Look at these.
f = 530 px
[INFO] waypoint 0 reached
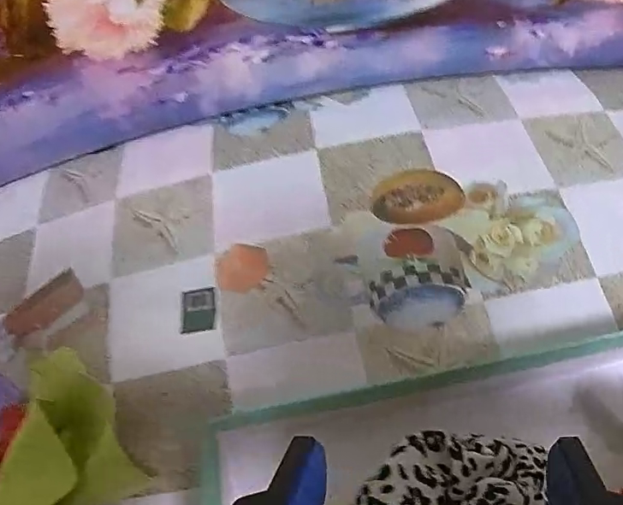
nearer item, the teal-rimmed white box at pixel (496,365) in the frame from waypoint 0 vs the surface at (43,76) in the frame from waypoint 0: The teal-rimmed white box at pixel (496,365) in the frame from waypoint 0
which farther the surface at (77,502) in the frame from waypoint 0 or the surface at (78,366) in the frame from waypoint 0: The surface at (78,366) in the frame from waypoint 0
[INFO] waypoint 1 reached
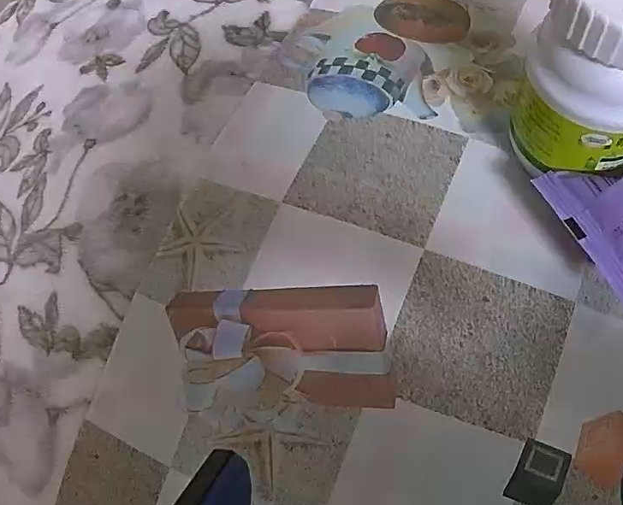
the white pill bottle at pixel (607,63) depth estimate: 14 centimeters
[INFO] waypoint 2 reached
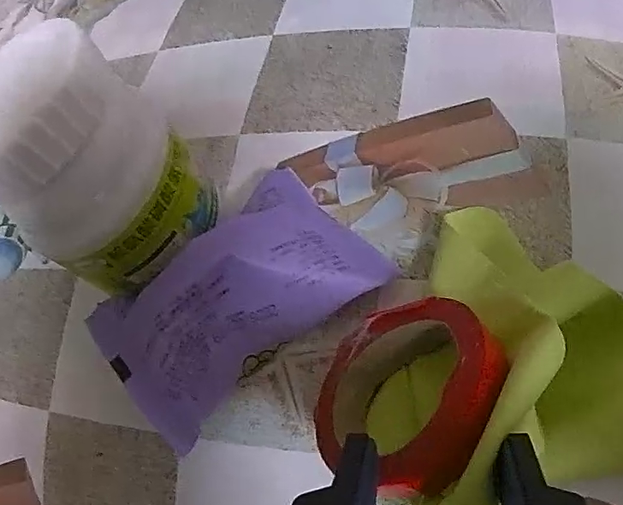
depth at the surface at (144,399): 15 centimeters
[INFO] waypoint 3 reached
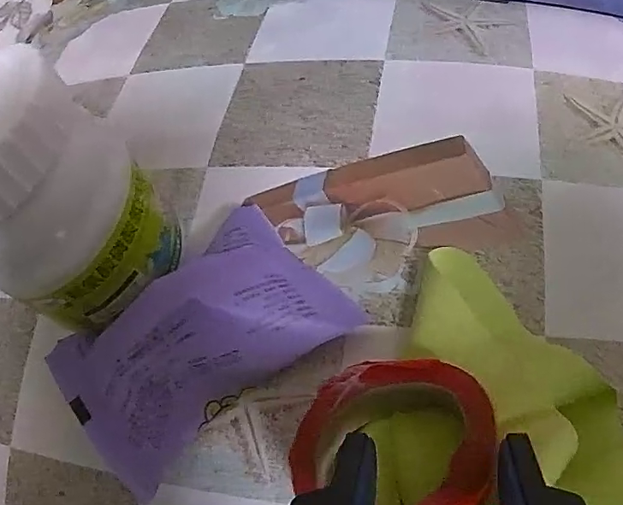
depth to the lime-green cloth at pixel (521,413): 12 centimeters
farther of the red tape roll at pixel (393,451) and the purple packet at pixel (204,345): The purple packet
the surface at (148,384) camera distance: 15 centimeters
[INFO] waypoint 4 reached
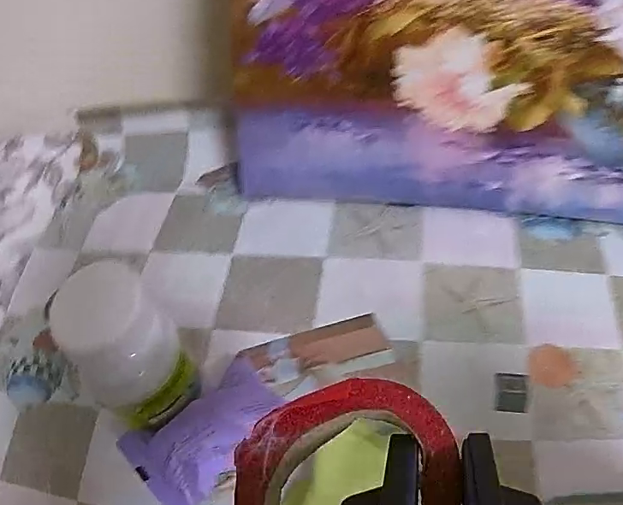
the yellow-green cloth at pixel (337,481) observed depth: 24 centimeters
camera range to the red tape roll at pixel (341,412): 11 centimeters
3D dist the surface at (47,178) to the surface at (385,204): 33 centimeters
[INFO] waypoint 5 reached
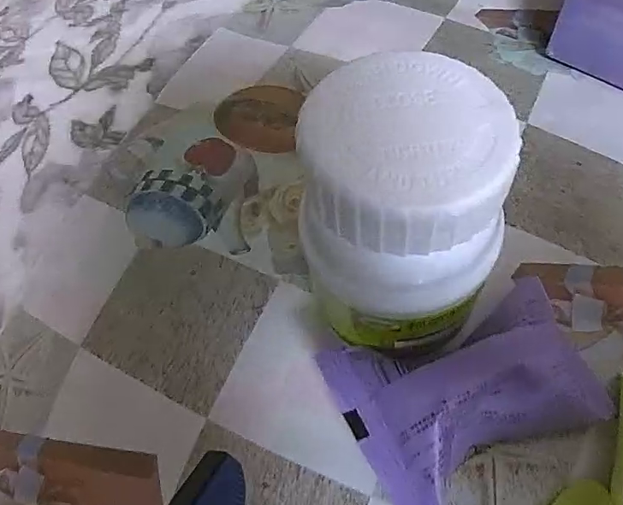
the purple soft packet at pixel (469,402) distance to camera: 14 centimeters
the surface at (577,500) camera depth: 15 centimeters
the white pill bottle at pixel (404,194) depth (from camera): 10 centimeters
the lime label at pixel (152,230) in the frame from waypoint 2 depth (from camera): 16 centimeters
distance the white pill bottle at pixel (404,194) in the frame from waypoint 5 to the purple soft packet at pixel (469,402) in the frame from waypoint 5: 7 centimeters
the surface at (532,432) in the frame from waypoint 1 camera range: 18 centimeters
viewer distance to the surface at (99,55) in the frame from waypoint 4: 46 centimeters
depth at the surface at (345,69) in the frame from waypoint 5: 12 centimeters
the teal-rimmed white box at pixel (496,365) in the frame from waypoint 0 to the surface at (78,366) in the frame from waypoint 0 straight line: 22 centimeters
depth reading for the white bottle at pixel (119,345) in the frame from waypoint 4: 22 centimeters
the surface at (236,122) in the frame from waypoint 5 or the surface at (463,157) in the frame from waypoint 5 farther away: The surface at (236,122) in the frame from waypoint 5
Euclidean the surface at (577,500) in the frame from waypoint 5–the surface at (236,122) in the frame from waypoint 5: 22 centimeters
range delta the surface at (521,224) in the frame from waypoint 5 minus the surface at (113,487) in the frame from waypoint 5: 3 centimeters
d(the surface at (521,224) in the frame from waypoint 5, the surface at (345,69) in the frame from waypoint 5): 13 centimeters
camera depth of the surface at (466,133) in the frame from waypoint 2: 19 centimeters
